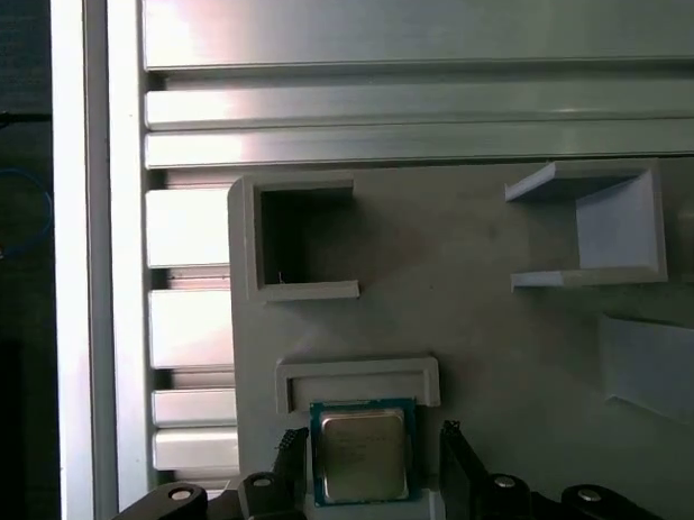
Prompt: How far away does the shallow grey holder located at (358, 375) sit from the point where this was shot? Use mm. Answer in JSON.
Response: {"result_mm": 159}

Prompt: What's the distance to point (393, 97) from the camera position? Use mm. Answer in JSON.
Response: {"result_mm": 180}

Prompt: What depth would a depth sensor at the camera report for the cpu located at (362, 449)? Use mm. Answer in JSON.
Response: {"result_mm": 153}

